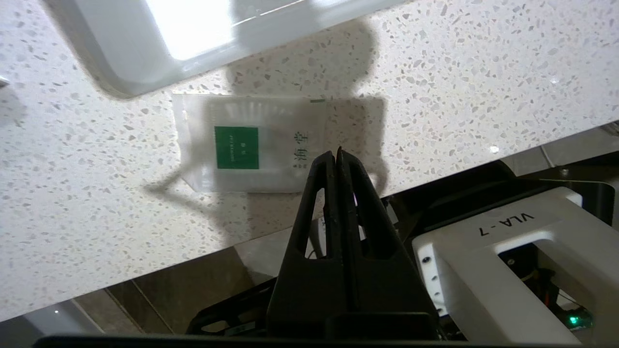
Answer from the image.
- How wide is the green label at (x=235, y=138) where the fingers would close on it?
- 1.1 in
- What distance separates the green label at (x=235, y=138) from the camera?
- 8.2 in
